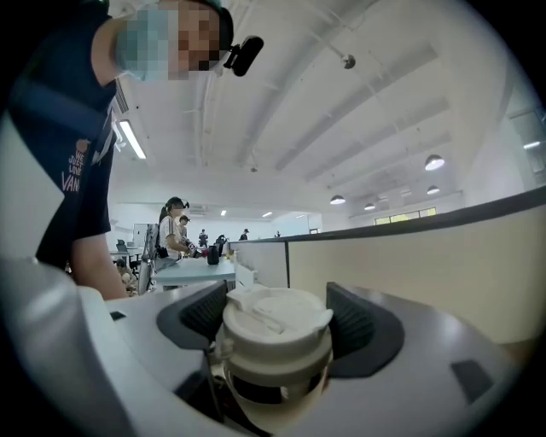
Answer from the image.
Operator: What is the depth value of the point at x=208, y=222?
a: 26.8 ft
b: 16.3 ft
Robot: b
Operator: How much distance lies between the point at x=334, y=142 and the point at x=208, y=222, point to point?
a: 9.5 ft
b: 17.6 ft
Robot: b
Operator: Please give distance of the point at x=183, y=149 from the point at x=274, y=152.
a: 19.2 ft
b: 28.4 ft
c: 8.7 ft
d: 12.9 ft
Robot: c
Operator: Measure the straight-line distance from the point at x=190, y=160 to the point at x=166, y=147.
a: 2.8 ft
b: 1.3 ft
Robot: a
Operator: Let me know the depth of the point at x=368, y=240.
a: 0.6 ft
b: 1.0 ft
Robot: b
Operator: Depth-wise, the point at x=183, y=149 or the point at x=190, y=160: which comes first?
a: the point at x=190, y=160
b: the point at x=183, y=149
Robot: b
